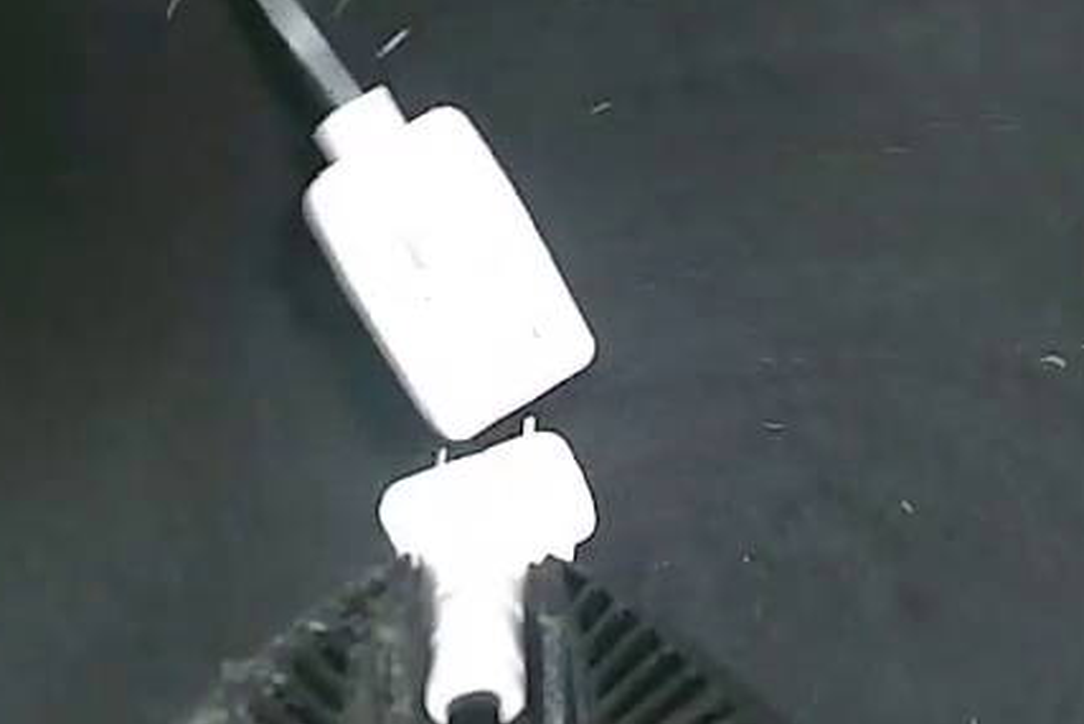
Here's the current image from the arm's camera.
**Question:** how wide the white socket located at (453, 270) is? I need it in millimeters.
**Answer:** Approximately 33 mm.

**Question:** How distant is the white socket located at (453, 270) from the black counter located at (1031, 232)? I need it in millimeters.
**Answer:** Approximately 127 mm.

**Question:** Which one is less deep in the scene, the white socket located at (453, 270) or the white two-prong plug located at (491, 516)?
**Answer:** The white two-prong plug.

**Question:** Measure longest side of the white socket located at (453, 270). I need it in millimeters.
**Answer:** Approximately 57 mm.

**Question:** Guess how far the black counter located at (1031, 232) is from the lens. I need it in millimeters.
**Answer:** Approximately 240 mm.

